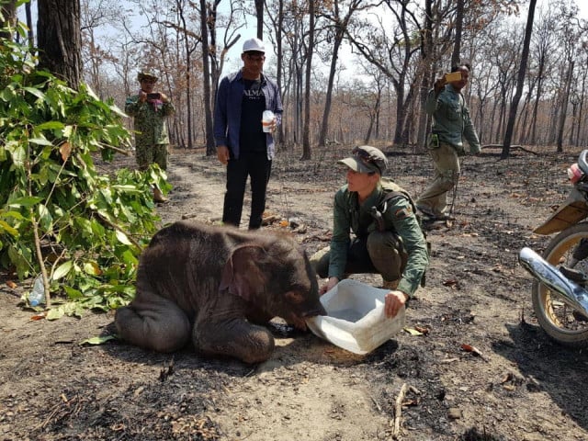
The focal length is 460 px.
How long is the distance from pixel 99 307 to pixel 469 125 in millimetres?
6312

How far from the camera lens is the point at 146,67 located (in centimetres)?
3566

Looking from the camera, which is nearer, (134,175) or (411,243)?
(411,243)

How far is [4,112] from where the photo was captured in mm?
4516

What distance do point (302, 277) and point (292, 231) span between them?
4.06m

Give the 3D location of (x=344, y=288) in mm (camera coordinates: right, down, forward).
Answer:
(411, 554, 3777)

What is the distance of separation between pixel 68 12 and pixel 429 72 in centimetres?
1819

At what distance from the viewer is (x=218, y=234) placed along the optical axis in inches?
130

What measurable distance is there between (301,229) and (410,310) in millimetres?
3238

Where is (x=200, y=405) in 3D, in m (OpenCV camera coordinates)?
(-0.52, 1.04, 2.58)

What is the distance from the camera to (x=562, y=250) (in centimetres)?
362

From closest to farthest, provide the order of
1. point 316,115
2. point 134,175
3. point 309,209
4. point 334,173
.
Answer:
1. point 134,175
2. point 309,209
3. point 334,173
4. point 316,115

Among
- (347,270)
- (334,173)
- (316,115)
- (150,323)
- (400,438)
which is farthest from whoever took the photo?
(316,115)

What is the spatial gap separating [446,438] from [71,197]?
413 centimetres

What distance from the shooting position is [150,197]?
18.3 feet

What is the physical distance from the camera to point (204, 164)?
19125 mm

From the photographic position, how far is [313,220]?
26.2ft

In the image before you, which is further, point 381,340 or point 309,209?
point 309,209

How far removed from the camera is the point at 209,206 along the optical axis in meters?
9.38

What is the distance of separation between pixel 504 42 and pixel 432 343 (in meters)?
45.4

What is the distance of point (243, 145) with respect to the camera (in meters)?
5.43

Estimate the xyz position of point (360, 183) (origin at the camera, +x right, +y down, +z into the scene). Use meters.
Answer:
(0.53, -0.30, 3.67)

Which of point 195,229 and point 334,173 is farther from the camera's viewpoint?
point 334,173
